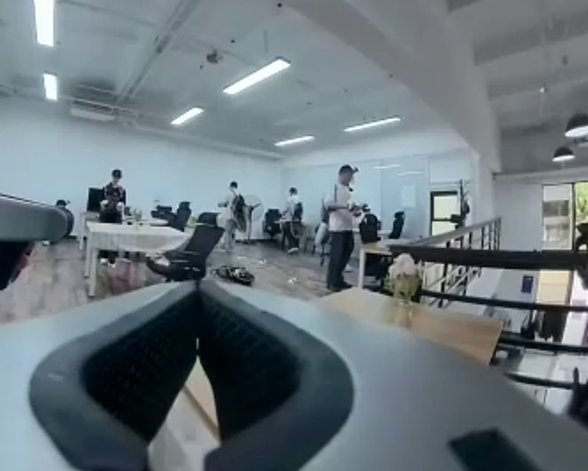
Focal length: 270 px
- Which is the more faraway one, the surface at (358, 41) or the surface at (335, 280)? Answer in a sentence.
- It would be the surface at (335, 280).
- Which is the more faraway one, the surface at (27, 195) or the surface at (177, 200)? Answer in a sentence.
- It would be the surface at (177, 200).
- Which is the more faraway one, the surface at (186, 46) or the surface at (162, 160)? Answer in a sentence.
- It would be the surface at (162, 160).
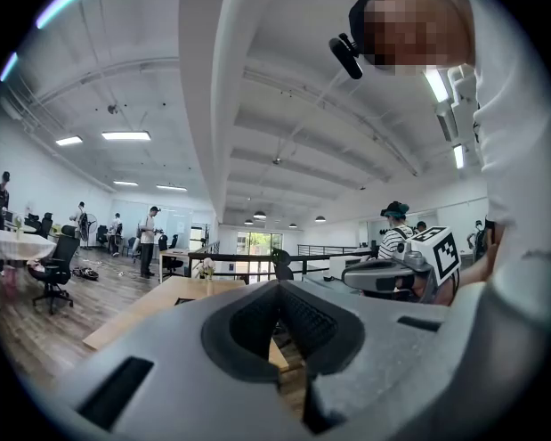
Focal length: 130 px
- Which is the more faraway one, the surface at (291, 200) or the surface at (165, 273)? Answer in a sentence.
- It would be the surface at (291, 200).
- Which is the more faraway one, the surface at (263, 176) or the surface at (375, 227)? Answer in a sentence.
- It would be the surface at (375, 227).
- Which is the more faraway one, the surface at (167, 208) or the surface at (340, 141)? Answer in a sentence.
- It would be the surface at (167, 208).
